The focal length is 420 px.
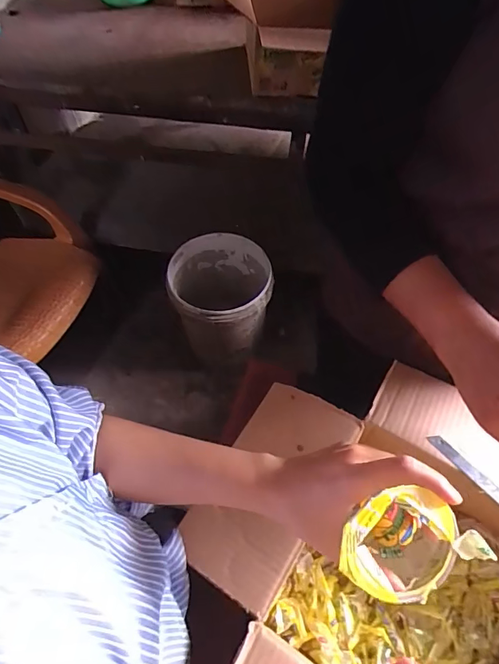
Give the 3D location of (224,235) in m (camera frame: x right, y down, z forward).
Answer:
(-0.074, -0.287, 1.234)

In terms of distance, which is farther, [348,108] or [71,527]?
[348,108]

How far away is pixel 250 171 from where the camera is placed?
1021mm

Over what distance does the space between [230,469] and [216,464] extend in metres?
0.015

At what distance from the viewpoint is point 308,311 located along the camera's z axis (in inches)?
54.56

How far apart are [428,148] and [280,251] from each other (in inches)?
20.83

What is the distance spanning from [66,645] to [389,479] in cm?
20.7

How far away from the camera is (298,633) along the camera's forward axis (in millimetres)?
470

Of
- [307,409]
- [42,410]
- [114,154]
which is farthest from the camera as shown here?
[114,154]

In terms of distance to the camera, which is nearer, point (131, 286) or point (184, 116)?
point (184, 116)

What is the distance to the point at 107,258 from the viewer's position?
131.7 cm

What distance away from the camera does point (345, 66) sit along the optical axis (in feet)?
2.206

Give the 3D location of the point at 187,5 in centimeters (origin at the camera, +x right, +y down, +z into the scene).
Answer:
(-17.7, -94.0, 119.9)

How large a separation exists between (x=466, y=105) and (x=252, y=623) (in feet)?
2.774

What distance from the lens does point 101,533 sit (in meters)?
0.276

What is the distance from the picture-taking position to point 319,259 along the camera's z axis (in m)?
1.248

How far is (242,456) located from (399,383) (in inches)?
11.05

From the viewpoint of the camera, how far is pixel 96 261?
1.254m

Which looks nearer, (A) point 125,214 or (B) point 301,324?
(A) point 125,214

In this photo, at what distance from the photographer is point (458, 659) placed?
1.485 feet

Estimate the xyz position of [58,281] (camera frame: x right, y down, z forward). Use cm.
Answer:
(-55.4, -14.7, 121.0)

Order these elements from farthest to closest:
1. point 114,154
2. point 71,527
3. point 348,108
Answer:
point 114,154 > point 348,108 > point 71,527

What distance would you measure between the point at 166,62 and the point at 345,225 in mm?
613
